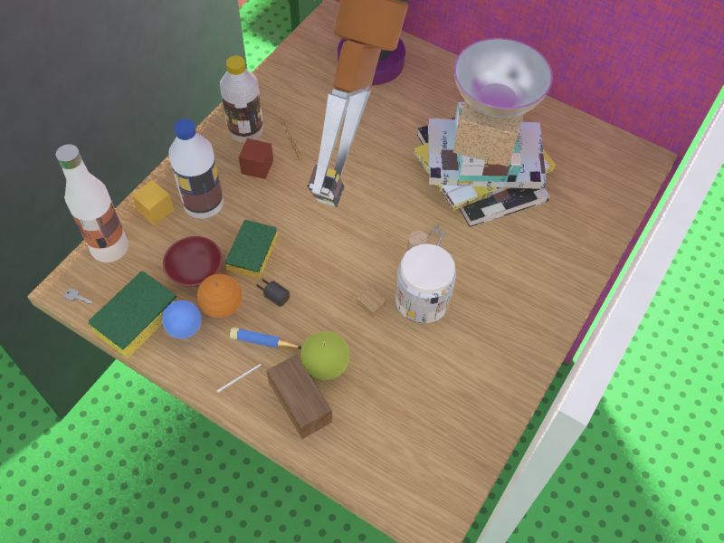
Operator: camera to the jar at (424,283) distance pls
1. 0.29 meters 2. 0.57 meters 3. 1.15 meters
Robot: 3. 1.15 meters
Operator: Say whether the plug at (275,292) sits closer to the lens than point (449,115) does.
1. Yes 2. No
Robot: 1. Yes
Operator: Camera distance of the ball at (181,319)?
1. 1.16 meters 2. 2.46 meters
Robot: 1. 1.16 meters
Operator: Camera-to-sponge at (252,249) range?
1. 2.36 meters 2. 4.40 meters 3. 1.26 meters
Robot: 3. 1.26 meters
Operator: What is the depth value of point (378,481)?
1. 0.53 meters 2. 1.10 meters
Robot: 2. 1.10 meters
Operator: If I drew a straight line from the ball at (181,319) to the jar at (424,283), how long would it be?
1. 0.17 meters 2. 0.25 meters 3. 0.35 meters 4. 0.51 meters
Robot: 3. 0.35 meters
